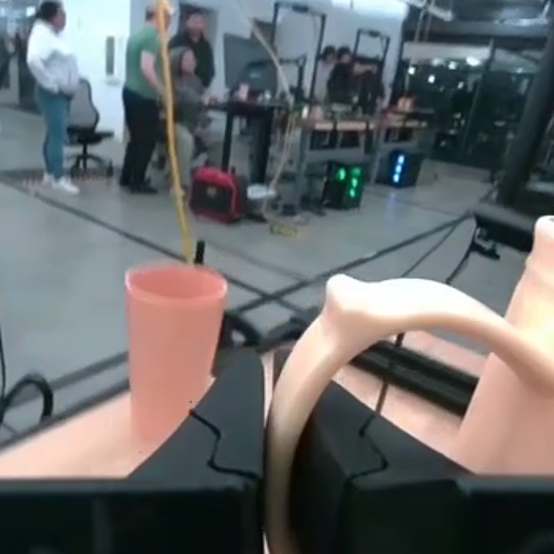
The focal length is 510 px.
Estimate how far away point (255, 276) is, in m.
3.279
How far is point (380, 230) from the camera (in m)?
4.596
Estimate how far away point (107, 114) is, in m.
5.030
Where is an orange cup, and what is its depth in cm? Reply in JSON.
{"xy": [188, 329], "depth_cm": 35.6}
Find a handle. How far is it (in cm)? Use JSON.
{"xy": [372, 312], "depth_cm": 7.7}
